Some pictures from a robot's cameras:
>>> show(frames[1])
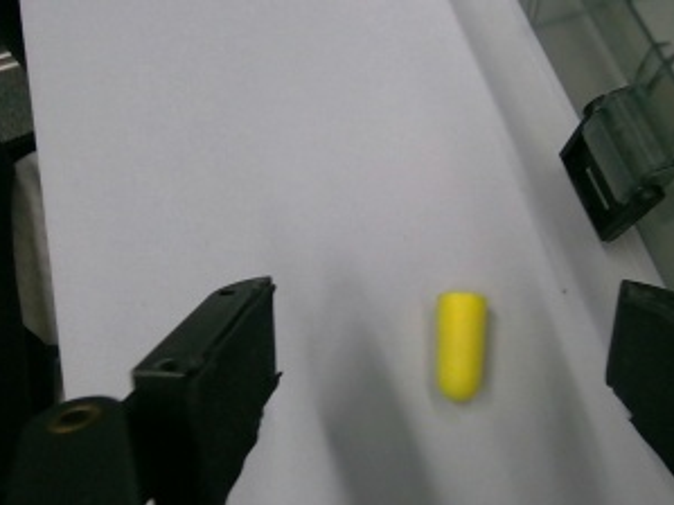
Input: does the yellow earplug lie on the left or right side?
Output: right
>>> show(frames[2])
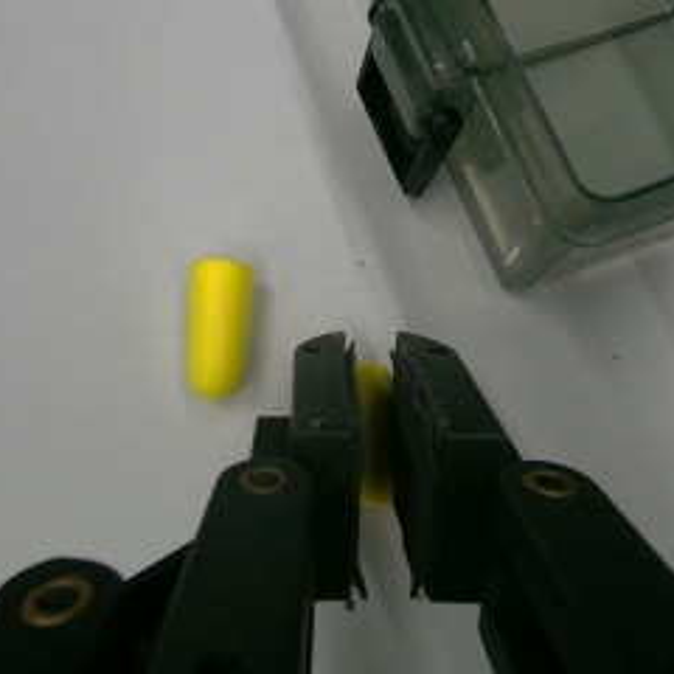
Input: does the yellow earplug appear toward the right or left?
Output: left
